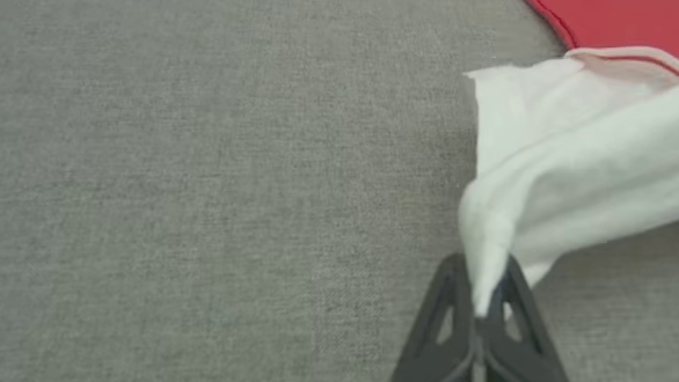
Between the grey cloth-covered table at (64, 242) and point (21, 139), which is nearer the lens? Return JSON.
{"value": "grey cloth-covered table at (64, 242)"}
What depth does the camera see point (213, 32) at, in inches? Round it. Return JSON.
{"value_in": 10}
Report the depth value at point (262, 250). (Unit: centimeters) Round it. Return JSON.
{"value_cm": 17}
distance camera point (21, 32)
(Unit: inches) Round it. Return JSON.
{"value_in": 10}
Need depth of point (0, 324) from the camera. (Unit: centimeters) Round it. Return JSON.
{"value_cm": 16}
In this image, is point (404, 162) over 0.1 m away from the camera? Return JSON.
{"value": true}
